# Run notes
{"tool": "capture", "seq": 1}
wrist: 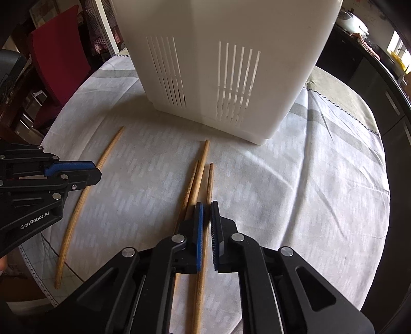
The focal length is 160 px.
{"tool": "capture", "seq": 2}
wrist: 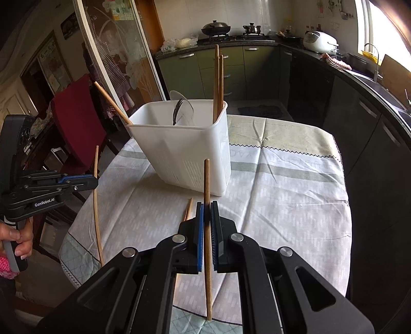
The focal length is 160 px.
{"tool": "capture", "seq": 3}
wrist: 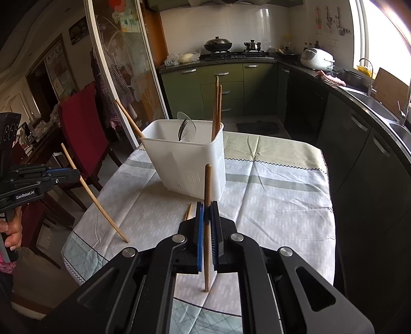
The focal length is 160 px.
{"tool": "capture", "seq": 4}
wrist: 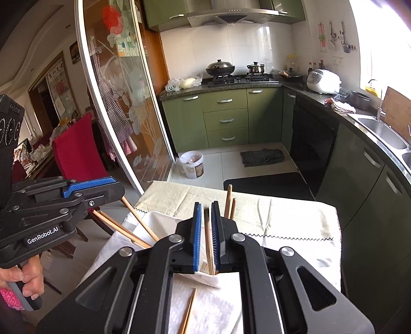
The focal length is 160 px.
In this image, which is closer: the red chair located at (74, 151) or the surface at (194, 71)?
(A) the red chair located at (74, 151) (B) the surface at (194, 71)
(A)
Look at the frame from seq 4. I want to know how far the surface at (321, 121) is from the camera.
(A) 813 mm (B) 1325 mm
(A)
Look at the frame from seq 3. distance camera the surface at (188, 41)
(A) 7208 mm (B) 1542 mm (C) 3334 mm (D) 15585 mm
(B)
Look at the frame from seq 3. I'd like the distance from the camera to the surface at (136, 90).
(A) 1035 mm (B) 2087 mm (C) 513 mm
(A)
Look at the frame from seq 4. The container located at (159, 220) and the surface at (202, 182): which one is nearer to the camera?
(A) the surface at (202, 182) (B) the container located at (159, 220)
(B)
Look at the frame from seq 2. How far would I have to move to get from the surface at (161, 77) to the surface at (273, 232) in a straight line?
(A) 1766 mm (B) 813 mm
(A)
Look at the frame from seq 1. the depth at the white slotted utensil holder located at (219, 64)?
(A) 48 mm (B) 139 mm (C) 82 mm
(C)
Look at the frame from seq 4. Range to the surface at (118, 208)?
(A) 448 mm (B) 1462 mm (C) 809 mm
(B)
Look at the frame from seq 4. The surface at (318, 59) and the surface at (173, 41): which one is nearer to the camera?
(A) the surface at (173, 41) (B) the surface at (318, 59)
(B)
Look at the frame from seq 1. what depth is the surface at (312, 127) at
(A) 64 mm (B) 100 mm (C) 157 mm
(C)
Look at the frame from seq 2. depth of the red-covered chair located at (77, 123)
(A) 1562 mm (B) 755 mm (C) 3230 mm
(B)
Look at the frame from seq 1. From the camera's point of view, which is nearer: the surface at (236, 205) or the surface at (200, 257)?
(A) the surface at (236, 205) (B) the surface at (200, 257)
(B)
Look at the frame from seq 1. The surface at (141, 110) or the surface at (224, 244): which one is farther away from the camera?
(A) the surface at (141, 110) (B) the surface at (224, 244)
(A)
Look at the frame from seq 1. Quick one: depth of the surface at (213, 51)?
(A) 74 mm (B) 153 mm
(A)
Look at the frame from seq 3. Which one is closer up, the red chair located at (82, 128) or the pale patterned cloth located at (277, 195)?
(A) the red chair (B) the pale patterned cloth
(B)
